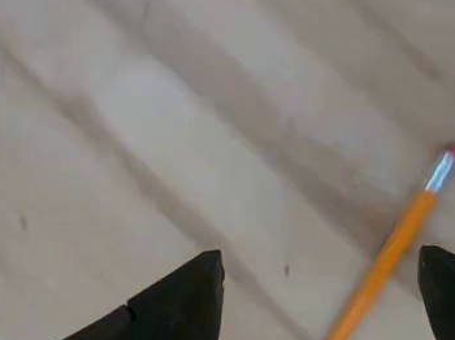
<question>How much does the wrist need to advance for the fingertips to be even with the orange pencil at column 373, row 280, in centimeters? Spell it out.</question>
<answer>five centimetres</answer>
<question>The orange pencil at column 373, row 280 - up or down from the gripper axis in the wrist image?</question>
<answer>down</answer>
